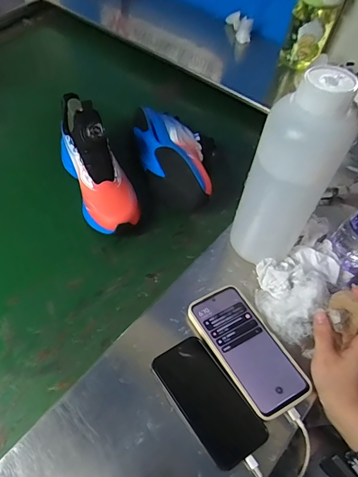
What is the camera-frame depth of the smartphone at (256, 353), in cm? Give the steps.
Edge pixels: (207, 295), (292, 407)
Real span across the line of sight ≈ 18.1 cm
Span in the image = √((292 - 207)² + (407 - 295)²) = 141 px
Focal length ≈ 360 px
Depth = focal length × real span / span in the image = 360 × 18.1 / 141 = 46.2 cm
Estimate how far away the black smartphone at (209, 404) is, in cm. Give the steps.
Edge pixels: (173, 347), (249, 456)
Real span across the line of sight ≈ 15.9 cm
Span in the image = √((249 - 173)² + (456 - 347)²) = 133 px
Depth = focal length × real span / span in the image = 360 × 15.9 / 133 = 43.0 cm
